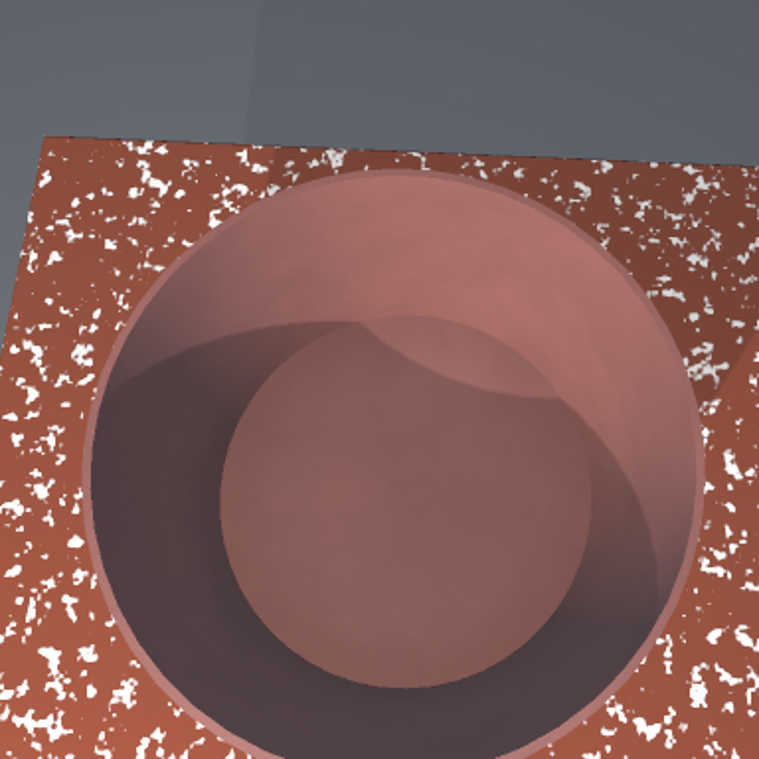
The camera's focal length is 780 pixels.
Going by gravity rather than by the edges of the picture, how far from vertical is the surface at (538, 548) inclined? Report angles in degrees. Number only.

90

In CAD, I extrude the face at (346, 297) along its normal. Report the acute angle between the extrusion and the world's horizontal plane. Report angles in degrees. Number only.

7

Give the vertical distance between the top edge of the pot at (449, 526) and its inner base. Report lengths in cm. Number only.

12.6

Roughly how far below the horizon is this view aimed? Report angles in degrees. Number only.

75

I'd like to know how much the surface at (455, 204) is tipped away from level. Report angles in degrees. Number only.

88

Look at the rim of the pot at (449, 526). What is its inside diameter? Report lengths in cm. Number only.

20.8

